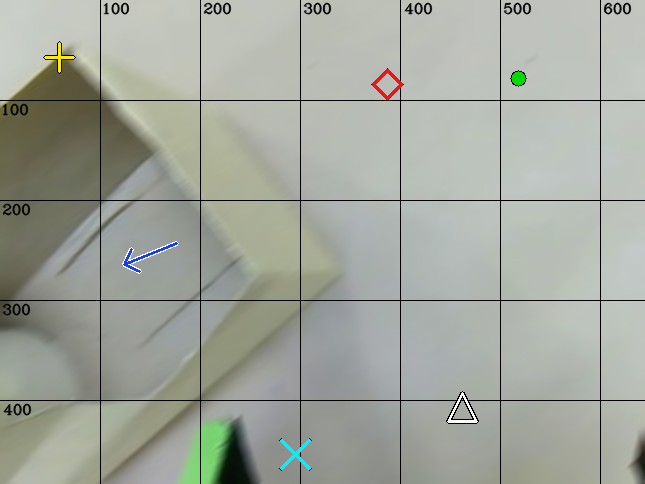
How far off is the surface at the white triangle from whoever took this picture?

0.231 metres

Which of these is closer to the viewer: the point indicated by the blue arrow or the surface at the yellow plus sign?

the surface at the yellow plus sign

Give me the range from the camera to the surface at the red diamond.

0.246 metres

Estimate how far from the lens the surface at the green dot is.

0.233 metres

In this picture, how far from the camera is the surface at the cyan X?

0.246 metres

